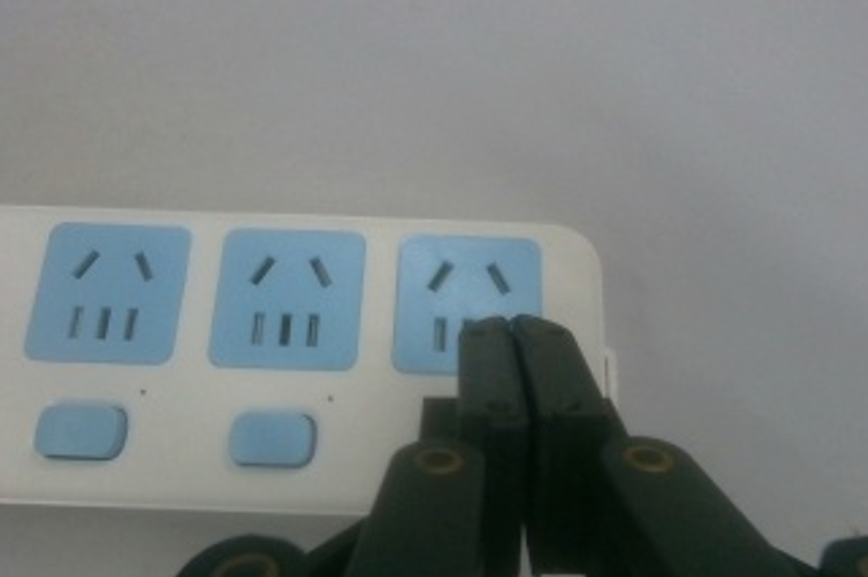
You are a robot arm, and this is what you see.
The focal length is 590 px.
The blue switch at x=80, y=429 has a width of one centimetre.
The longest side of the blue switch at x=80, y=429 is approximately two centimetres.
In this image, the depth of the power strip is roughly thirteen centimetres.
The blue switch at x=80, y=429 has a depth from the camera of thirteen centimetres.
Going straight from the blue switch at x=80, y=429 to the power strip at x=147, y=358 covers two centimetres.
